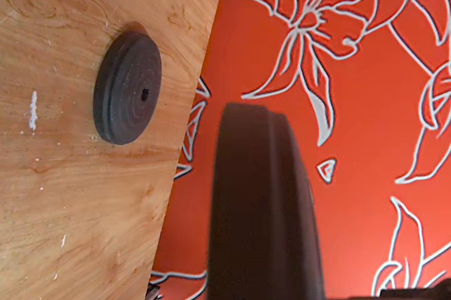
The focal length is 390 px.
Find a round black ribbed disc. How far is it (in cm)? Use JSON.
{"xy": [129, 77], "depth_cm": 37.8}
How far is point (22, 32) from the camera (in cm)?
26.0
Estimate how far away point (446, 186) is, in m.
0.715
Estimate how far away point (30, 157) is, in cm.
29.7
